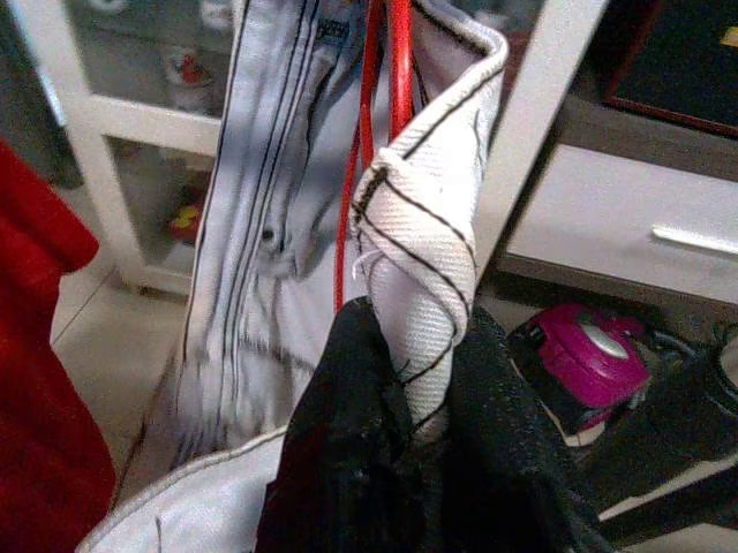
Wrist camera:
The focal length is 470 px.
Verify: the point at (x=633, y=389) has smaller depth from the camera than the point at (x=325, y=387).
=> no
Say the depth of the pale garment seen at (x=420, y=300).
=> Maybe 0.06 m.
